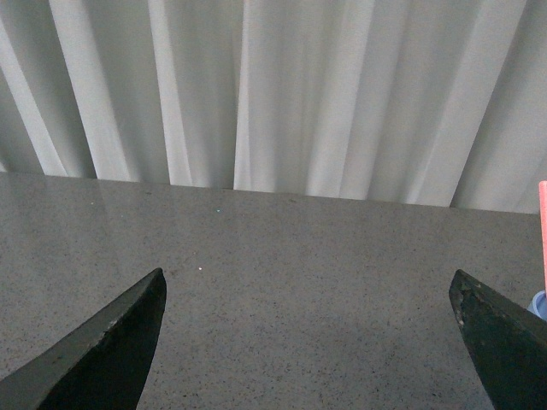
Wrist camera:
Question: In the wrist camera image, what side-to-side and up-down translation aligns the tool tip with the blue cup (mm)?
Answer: 245 right and 171 down

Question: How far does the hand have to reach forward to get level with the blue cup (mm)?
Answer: 156

